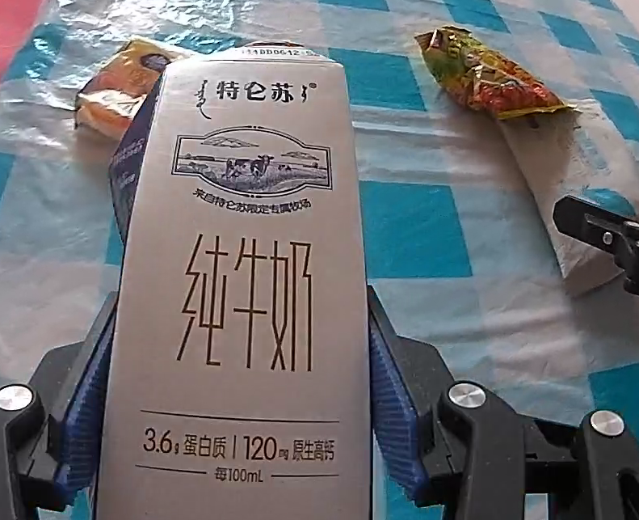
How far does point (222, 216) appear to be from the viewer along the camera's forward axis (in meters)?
0.107

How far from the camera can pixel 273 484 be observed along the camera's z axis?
8.8cm

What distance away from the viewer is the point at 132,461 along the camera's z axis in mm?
84

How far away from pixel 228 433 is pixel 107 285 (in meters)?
0.125

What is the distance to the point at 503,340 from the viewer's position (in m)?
0.219

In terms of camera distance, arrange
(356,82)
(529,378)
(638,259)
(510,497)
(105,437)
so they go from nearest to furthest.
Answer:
(510,497) → (105,437) → (638,259) → (529,378) → (356,82)

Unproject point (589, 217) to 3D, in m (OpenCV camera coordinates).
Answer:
(0.128, -0.015, 0.209)

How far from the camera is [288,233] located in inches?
4.29

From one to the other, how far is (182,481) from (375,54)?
29.0 centimetres

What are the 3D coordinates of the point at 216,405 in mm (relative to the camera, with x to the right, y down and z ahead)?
(-19, 29, 92)

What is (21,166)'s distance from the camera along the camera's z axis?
20.7 centimetres

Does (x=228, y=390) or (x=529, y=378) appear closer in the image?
(x=228, y=390)

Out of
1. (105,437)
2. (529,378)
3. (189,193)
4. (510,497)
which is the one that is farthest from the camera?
(529,378)

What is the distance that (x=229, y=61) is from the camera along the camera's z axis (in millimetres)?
130

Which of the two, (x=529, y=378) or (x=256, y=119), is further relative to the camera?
(x=529, y=378)

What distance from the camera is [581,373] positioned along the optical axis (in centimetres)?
21.8

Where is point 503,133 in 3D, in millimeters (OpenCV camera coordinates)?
(115, -73, 282)

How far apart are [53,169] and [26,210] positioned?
0.087 feet

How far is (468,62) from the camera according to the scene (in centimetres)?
27.1

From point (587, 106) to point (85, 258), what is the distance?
0.310m

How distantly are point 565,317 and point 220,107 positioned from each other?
0.661 feet

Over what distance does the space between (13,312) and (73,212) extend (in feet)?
0.182

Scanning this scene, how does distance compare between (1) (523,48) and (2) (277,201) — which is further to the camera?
(1) (523,48)
